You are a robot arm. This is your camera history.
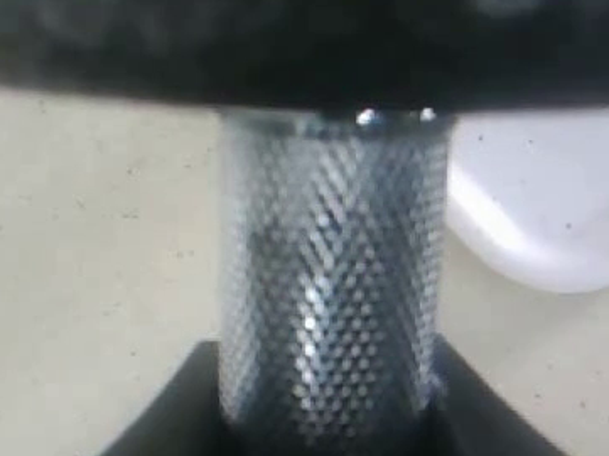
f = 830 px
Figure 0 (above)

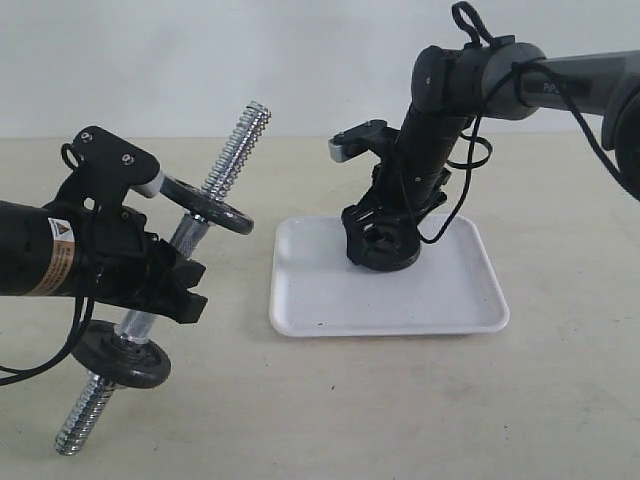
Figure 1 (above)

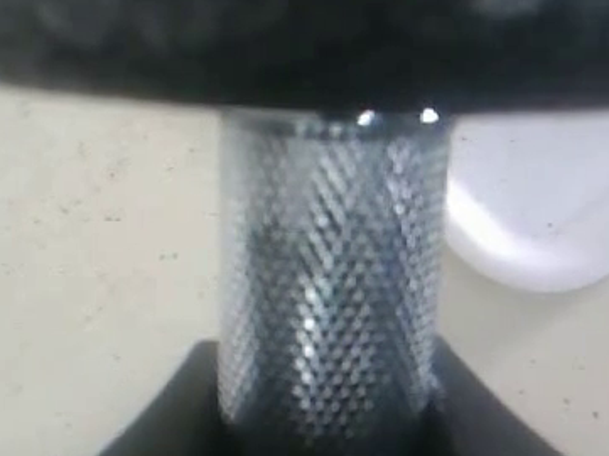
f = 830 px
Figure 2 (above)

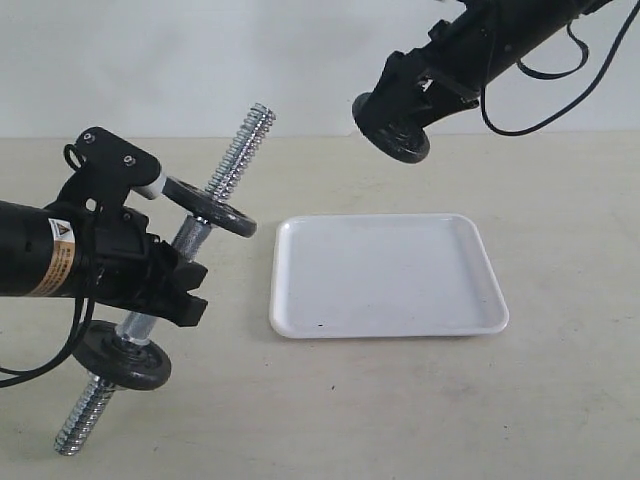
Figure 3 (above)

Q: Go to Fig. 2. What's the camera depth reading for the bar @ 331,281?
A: around 8.6 centimeters
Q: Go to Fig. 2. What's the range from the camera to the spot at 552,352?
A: around 24.4 centimeters
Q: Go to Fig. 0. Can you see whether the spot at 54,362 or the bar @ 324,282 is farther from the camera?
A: the spot at 54,362
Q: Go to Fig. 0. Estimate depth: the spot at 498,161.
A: around 27.0 centimeters
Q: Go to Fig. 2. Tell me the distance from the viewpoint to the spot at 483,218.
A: around 26.3 centimeters
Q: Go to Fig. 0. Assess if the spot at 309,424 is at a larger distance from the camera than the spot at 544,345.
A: nope
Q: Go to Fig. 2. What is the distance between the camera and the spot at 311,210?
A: around 8.4 centimeters
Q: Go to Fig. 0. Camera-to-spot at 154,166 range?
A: around 27.7 centimeters
